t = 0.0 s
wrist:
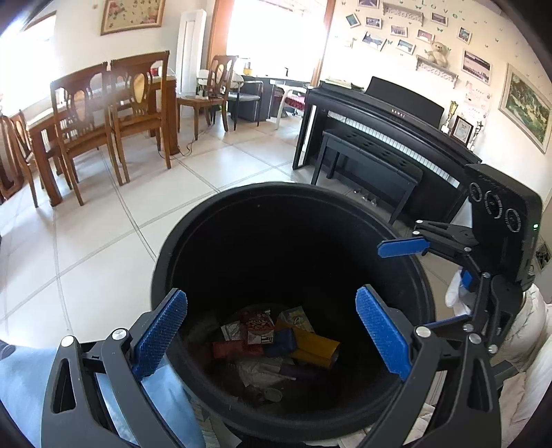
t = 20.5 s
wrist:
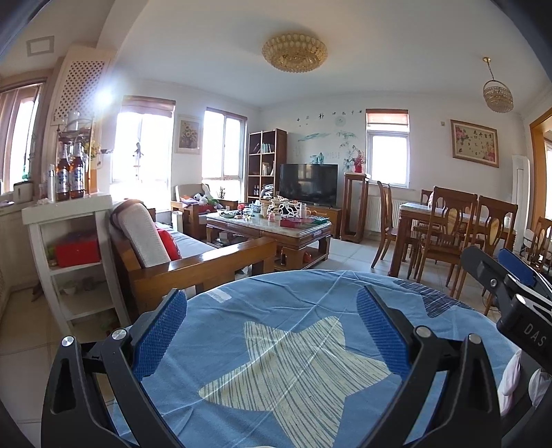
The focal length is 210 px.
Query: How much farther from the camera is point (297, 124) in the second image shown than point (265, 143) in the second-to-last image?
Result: 183.7 cm
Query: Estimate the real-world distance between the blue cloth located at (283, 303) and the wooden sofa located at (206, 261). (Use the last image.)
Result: 67.3 cm
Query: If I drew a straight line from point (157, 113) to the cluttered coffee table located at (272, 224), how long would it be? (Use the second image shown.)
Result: 285.0 cm
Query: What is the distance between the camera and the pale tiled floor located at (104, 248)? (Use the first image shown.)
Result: 97.8 cm
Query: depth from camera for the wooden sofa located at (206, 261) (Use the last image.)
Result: 95.2 cm
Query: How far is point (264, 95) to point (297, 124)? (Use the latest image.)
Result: 97.5 cm
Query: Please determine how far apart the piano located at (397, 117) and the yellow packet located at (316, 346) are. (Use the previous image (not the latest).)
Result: 139.2 cm
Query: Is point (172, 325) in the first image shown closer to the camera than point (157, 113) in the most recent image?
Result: yes
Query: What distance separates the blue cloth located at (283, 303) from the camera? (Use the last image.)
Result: 36.0 cm
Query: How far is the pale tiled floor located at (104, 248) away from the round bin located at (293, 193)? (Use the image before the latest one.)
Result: 125.1 cm
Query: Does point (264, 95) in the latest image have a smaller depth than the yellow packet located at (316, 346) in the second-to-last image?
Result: no
